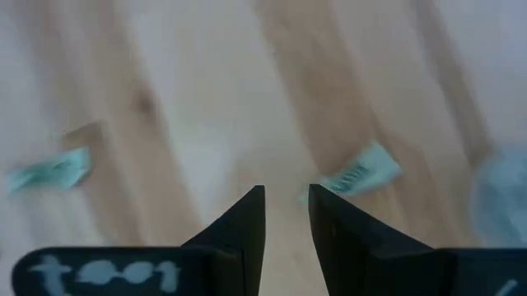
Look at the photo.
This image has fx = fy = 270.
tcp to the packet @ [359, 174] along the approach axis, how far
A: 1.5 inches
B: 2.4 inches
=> B
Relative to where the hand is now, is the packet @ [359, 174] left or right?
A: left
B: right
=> B
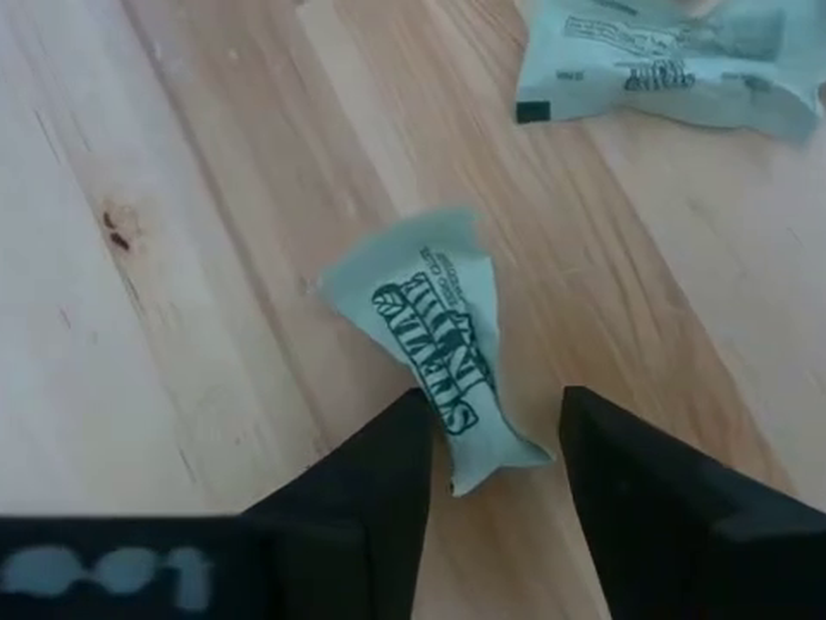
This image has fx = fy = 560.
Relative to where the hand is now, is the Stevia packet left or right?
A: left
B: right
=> A
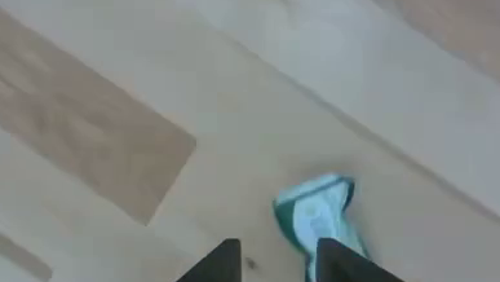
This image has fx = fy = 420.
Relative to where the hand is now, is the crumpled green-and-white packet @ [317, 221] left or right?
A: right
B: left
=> A
